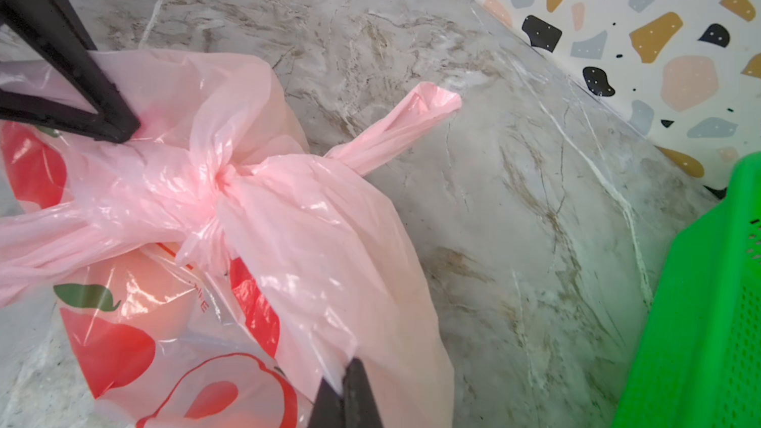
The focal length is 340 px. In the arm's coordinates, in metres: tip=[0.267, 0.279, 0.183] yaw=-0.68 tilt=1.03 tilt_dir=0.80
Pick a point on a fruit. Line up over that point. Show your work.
Fruit: at (152, 284)
Where the gripper would land: (303, 395)
Offset right in the image: about -0.084 m
Offset up in the image: about 0.044 m
Image right, in the arm's axes = (cos(yaw), sin(yaw)) = (cos(-0.68), sin(-0.68)) = (0.778, -0.629)
Image up, in the arm's axes = (-sin(yaw), cos(yaw)) = (0.629, 0.778)
Move = offset right * image right + offset up * image up = -0.084 * (0.778, -0.629) + 0.044 * (0.629, 0.778) = (-0.038, 0.087) m
Target = tip + move = (0.267, 0.279) + (-0.038, 0.087) = (0.229, 0.366) m
Distance to move = sqrt((-0.038)^2 + 0.087^2) = 0.095 m
Lined up to begin with (within 0.02 m)? 0.095 >= 0.02, so no
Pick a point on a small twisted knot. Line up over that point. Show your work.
Small twisted knot: at (224, 177)
Where the gripper would land: (303, 395)
Offset right in the image: about -0.046 m
Offset up in the image: about 0.071 m
Image right, in the arm's axes = (cos(yaw), sin(yaw)) = (cos(-0.68), sin(-0.68)) = (0.778, -0.629)
Image up, in the arm's axes = (-sin(yaw), cos(yaw)) = (0.629, 0.778)
Move = offset right * image right + offset up * image up = -0.046 * (0.778, -0.629) + 0.071 * (0.629, 0.778) = (0.009, 0.084) m
Target = tip + move = (0.267, 0.279) + (0.009, 0.084) = (0.276, 0.363) m
Distance to move = sqrt(0.009^2 + 0.084^2) = 0.084 m
Lined up to begin with (within 0.02 m)? 0.084 >= 0.02, so no
